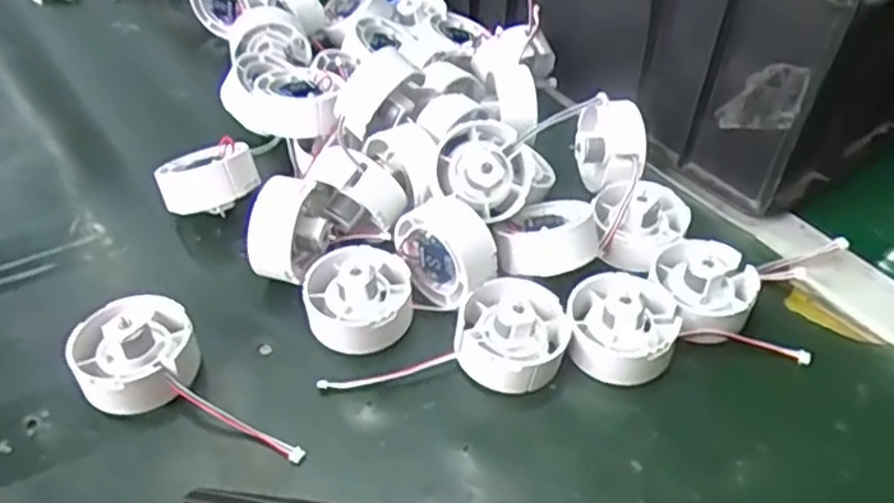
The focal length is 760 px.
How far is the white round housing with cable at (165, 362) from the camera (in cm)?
34.6
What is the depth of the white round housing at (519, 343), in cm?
37.3
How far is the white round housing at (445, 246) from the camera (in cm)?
39.3
